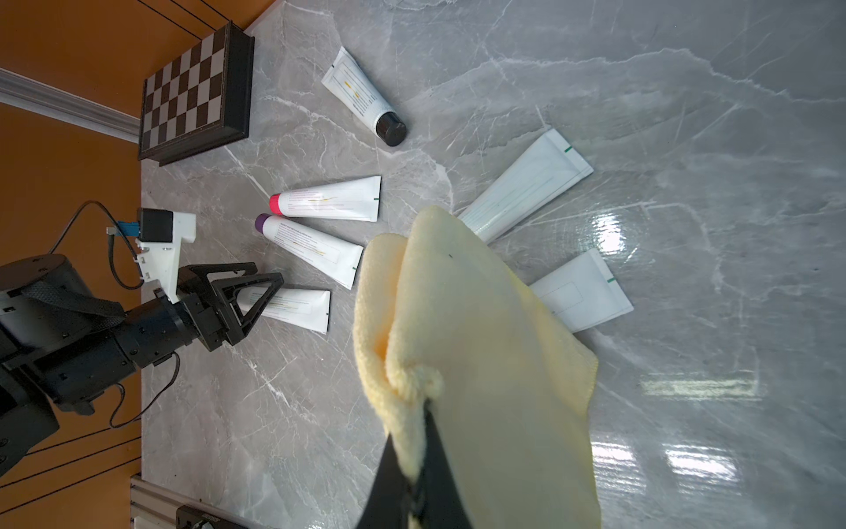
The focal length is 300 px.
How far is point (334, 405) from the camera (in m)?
0.358
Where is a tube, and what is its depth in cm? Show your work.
Pixel: (551, 166)
Opposite edges: (505, 171), (539, 208)
Apparent span = sqrt((539 - 505)^2 + (208 - 171)^2) = 50 px
Real span ≈ 4.2 cm
Depth = focal length * real span / apparent span = 300 * 4.2 / 50 = 25.2 cm
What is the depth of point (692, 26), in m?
0.213
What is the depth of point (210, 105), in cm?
47.3
